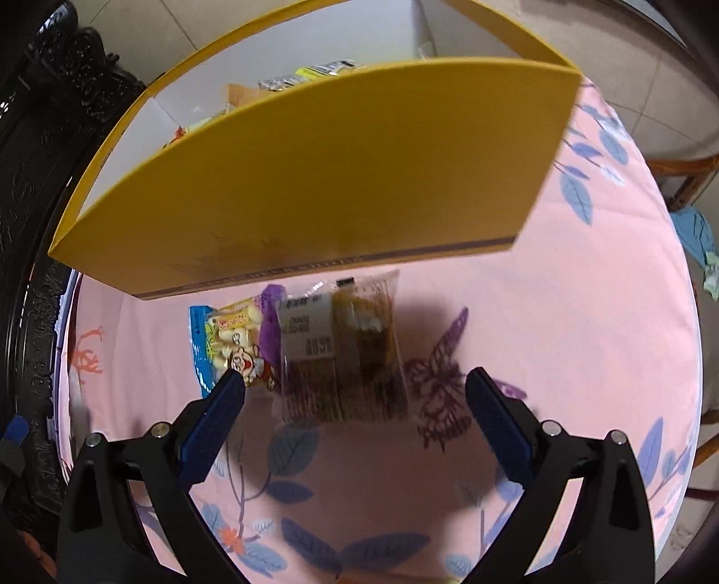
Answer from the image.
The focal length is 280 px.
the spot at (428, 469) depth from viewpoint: 0.122 m
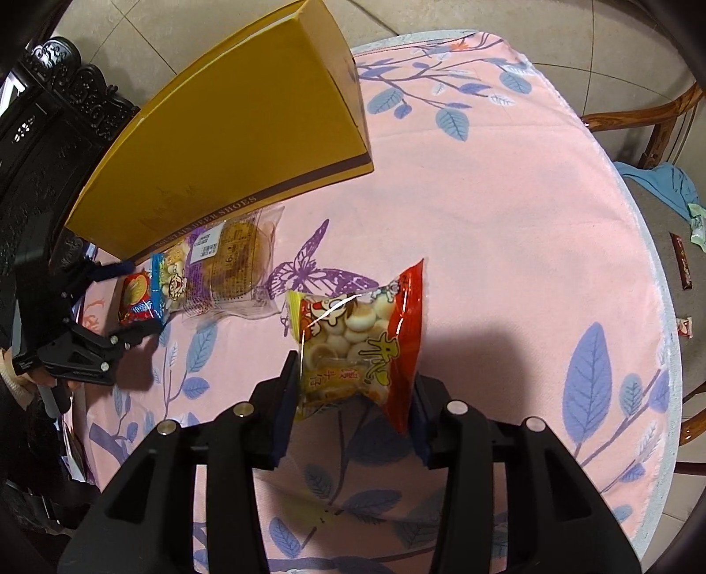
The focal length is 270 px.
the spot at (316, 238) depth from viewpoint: 0.172 m
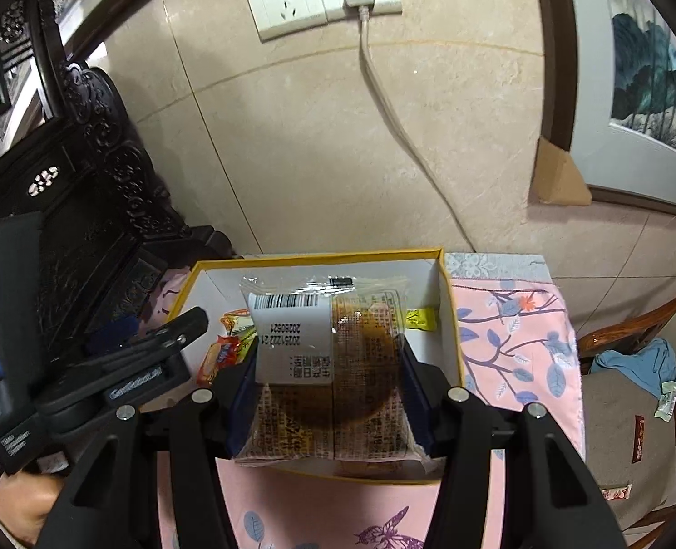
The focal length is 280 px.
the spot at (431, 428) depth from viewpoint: 0.067 m
